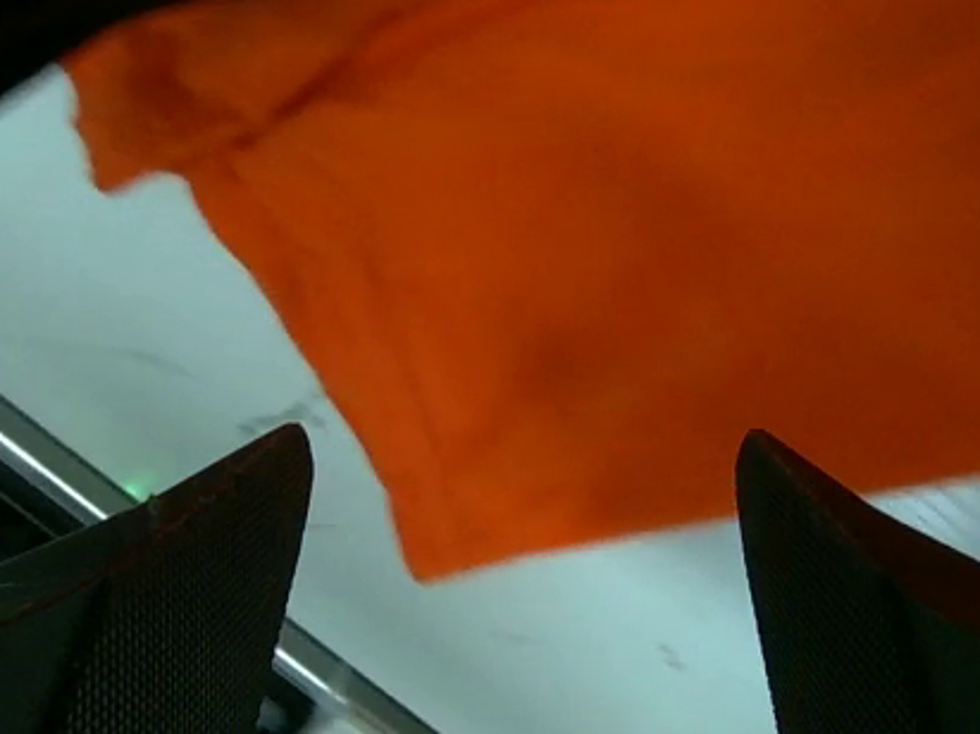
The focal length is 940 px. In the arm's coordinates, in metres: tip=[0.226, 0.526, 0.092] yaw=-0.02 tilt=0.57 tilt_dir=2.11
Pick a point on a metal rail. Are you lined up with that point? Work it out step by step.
Metal rail: at (58, 465)
Going straight down, the gripper lands at: (630, 305)
Gap right in the image ~ -0.186 m
Gap up in the image ~ -0.080 m
Image right, in the arm's axes = (cos(yaw), sin(yaw)) = (cos(-0.02), sin(-0.02)) = (1.000, -0.020)
Image up, in the arm's axes = (-sin(yaw), cos(yaw)) = (0.020, 1.000)
Move = gap right * image right + gap up * image up = -0.186 * (1.000, -0.020) + (-0.080) * (0.020, 1.000) = (-0.188, -0.076) m
Goal = tip + move = (0.226, 0.526) + (-0.188, -0.076) = (0.038, 0.450) m
Length of the move = sqrt((-0.188)**2 + (-0.076)**2) = 0.203 m
Lined up (within 0.02 m)? 0.203 >= 0.02, so no
